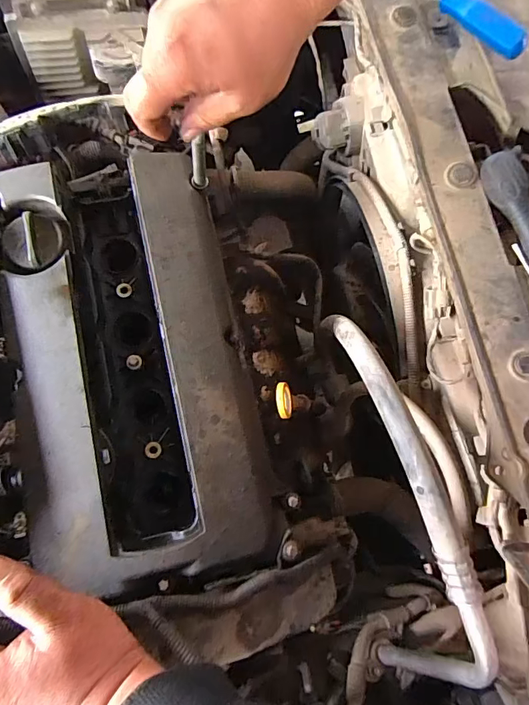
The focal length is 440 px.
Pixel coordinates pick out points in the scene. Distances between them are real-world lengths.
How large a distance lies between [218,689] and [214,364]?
243mm

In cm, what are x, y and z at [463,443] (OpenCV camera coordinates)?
(22.3, 10.3, 49.2)

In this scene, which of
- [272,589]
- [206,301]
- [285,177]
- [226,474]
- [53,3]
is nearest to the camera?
[272,589]

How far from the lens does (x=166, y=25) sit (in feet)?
0.944

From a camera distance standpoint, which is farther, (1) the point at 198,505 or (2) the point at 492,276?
(2) the point at 492,276

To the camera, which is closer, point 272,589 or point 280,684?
point 272,589

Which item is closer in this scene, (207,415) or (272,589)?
(272,589)

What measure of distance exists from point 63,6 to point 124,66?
8.1 cm

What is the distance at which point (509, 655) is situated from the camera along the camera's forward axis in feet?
1.336

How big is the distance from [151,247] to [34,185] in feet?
0.413

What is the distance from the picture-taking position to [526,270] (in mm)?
408

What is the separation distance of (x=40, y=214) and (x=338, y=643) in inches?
24.22

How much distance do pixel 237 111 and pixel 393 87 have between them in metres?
0.215

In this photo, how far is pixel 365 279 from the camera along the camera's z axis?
62.6 centimetres

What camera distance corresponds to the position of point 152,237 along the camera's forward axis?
418mm

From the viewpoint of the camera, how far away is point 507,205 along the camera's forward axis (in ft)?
1.344

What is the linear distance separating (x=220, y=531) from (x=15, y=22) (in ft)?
1.897

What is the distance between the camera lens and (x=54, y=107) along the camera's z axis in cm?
42.5

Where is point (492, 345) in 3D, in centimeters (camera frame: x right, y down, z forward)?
(20.2, -0.5, 39.1)

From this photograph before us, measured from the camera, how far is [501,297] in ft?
1.320

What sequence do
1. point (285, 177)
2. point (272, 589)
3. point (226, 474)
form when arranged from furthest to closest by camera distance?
point (285, 177) → point (226, 474) → point (272, 589)

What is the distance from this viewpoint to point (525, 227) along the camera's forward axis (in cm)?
39.9

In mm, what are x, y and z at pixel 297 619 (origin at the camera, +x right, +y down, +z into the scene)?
(28, 228, 368)
